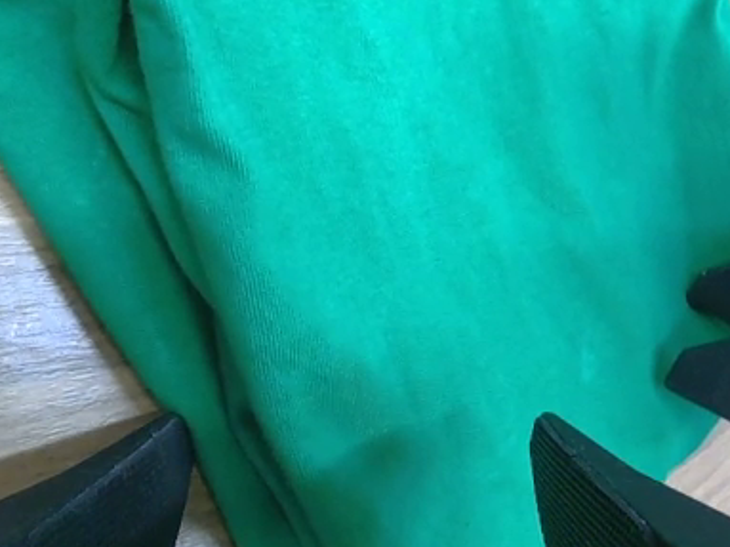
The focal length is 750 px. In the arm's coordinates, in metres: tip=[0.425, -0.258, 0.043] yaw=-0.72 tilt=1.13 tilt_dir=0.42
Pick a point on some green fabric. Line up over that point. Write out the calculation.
Green fabric: at (384, 164)
Going straight down, the gripper lands at: (354, 430)
Gap right in the image: about 0.003 m
Gap up in the image: about 0.054 m
Image right, in the arm's axes = (cos(yaw), sin(yaw)) = (cos(-0.72), sin(-0.72)) = (0.752, -0.659)
Image up, in the arm's axes = (-sin(yaw), cos(yaw)) = (0.659, 0.752)
Move = gap right * image right + gap up * image up = 0.003 * (0.752, -0.659) + 0.054 * (0.659, 0.752) = (0.038, 0.039) m
Goal = tip + move = (0.425, -0.258) + (0.038, 0.039) = (0.463, -0.219) m
Distance to move = sqrt(0.038^2 + 0.039^2) = 0.054 m
Lined up before moving (within 0.02 m)? 0.054 >= 0.02, so no
